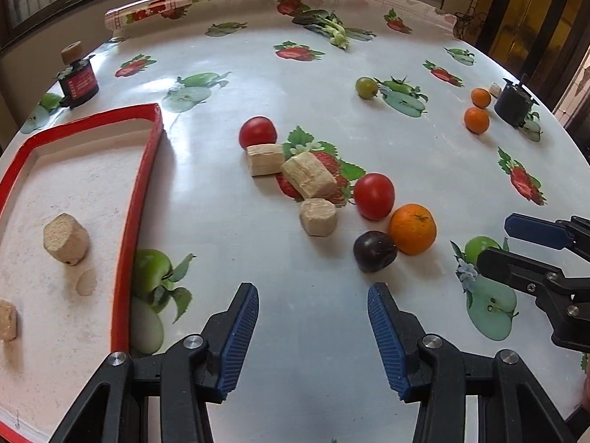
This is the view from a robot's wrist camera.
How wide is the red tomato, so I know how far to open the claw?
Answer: around 3 cm
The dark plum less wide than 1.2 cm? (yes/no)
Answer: no
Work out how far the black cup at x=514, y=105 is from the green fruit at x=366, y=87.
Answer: around 27 cm
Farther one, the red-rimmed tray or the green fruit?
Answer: the green fruit
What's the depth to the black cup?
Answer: around 32 cm
